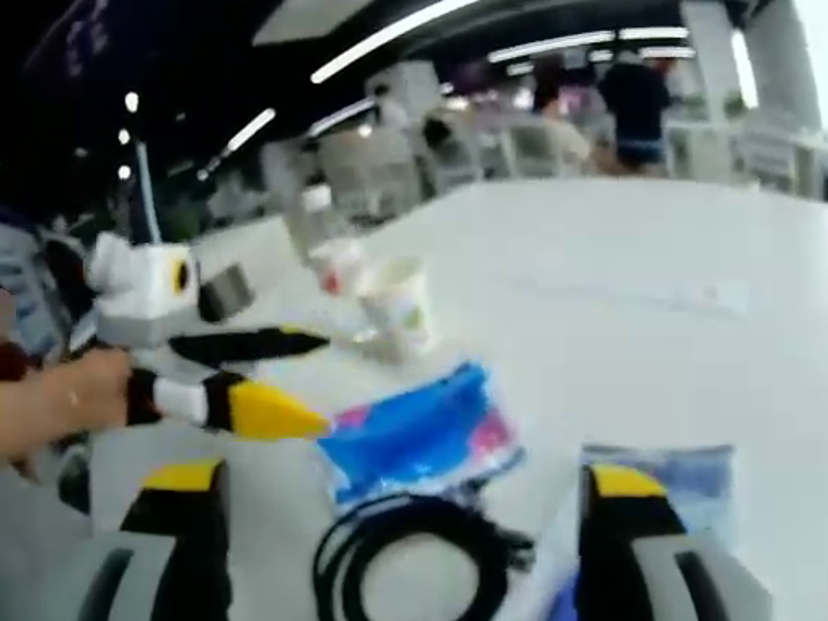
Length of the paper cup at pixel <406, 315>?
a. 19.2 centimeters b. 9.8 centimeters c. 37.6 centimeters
b
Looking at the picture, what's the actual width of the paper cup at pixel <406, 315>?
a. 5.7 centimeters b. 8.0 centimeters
a
